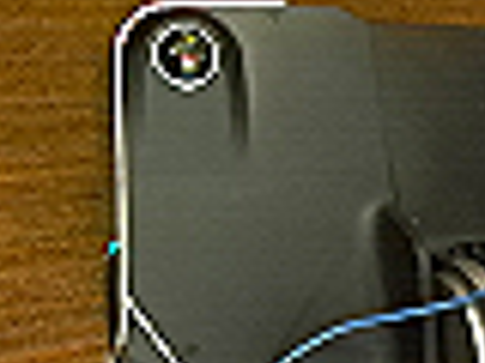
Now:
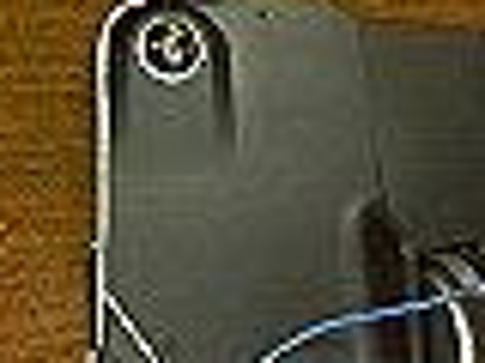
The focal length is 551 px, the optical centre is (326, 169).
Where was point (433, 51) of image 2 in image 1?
[443, 53]
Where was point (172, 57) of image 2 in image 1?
[189, 63]
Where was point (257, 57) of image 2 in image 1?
[270, 62]
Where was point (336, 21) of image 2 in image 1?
[349, 26]
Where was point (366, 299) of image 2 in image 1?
[383, 301]
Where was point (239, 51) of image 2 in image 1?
[251, 57]
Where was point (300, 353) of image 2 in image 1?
[317, 356]
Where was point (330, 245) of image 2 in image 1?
[345, 248]
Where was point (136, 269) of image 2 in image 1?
[155, 273]
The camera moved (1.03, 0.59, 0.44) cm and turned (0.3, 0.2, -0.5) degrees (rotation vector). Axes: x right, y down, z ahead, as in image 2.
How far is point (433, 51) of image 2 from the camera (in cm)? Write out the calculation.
Match in image 1: (443, 53)
Lens distortion: small
With the camera's turn undone = (443, 53) rotated by (-0.3, -0.2, 0.5) degrees = (442, 57)
Parallax in x = 442 - 433 = 9 px, too small to triangulate
Estimated depth ≈ 58.8 cm
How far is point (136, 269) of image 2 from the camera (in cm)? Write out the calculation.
Match in image 1: (155, 273)
Lens distortion: small
With the camera's turn undone = (155, 273) rotated by (-0.3, -0.2, 0.5) degrees = (152, 275)
Parallax in x = 152 - 136 = 16 px
Pixels from centre = 152 - 326 = -174 px
Depth = (focal length * move right - pixels from centre * move ahead) / parallax = (551 * 1.03 - (-174) * 0.44) / 16 = (567.53 - (-76.56)) / 16 = 644.09 / 16 = 40.3 cm
